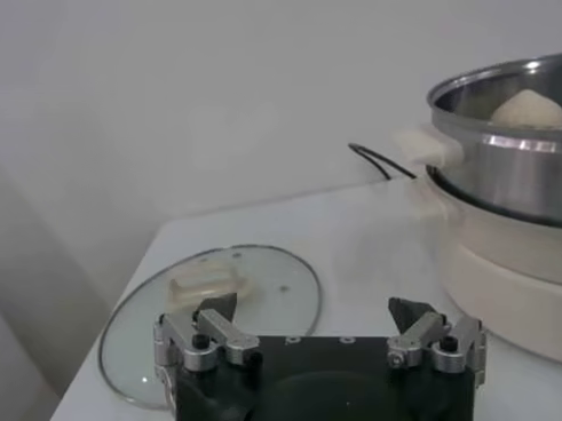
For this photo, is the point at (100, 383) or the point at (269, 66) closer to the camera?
the point at (100, 383)
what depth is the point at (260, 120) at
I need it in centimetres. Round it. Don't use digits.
sixty-eight centimetres
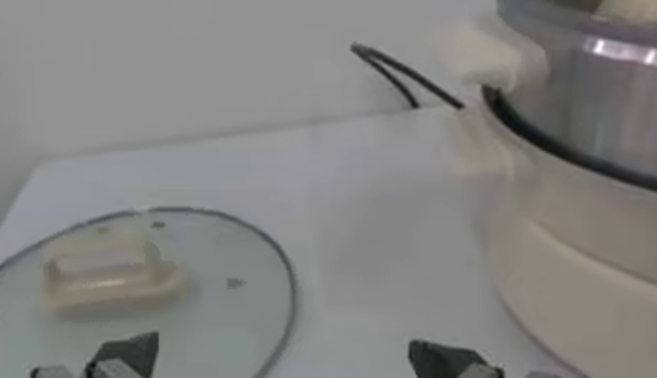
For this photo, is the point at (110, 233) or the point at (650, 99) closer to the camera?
the point at (650, 99)
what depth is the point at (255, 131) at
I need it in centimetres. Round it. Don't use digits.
seventy-four centimetres
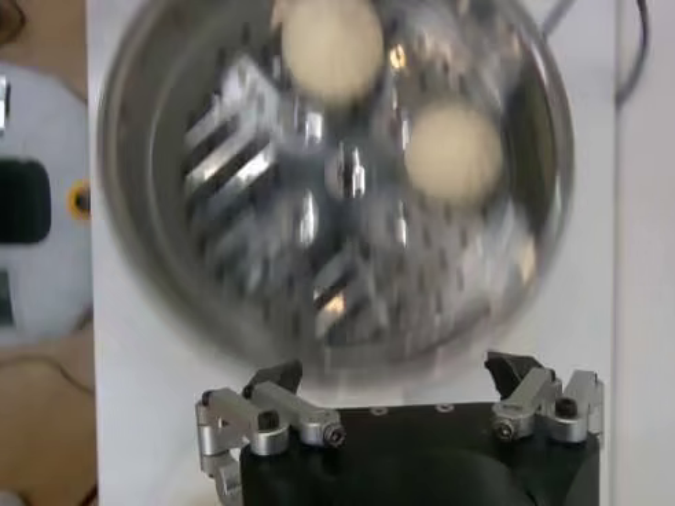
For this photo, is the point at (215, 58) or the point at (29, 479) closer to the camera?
the point at (215, 58)
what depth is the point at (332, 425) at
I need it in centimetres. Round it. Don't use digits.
fifteen centimetres
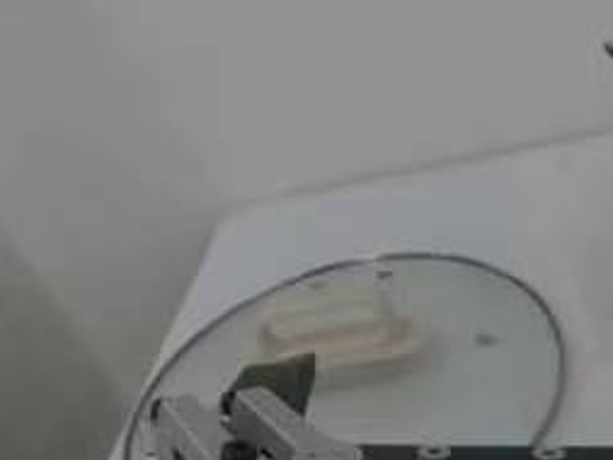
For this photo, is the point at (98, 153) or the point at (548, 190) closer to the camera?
the point at (548, 190)
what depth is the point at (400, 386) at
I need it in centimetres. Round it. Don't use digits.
fifty-one centimetres
